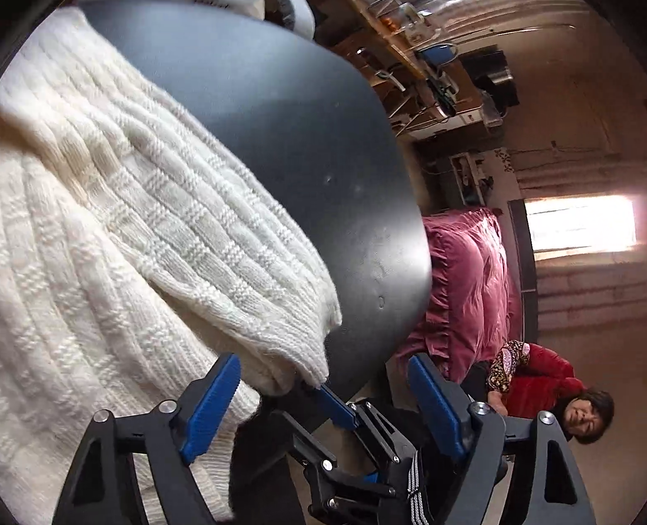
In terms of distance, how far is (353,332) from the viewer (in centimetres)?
28.5

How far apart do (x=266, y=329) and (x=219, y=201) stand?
0.095 m

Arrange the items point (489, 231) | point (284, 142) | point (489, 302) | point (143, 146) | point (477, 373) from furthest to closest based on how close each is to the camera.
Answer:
point (489, 231) > point (489, 302) > point (477, 373) > point (284, 142) > point (143, 146)

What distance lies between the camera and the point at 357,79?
0.417m

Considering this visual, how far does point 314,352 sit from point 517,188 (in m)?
2.665

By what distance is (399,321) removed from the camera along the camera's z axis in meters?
0.364

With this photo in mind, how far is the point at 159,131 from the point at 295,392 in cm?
24.5

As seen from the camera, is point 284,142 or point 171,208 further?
point 284,142

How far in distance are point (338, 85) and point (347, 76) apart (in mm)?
67

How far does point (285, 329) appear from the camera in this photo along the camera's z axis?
6.62 inches

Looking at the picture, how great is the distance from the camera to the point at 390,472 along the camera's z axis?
14.5cm

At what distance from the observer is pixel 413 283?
1.357 ft

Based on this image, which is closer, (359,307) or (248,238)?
(248,238)

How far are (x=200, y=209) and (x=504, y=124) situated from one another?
9.087ft

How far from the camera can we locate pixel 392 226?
0.389 meters

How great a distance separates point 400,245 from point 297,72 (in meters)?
0.310

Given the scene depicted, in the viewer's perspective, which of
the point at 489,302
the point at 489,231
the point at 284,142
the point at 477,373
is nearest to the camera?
the point at 284,142

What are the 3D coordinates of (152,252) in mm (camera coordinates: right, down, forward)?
(-104, -8, 130)

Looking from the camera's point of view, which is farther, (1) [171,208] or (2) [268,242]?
(2) [268,242]

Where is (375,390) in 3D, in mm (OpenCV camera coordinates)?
(244, 589, 1058)

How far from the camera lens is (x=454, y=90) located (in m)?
1.186

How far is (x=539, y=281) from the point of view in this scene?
1920 mm

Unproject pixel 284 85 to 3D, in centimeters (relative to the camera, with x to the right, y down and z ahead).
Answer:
(-4.9, -22.7, 26.5)
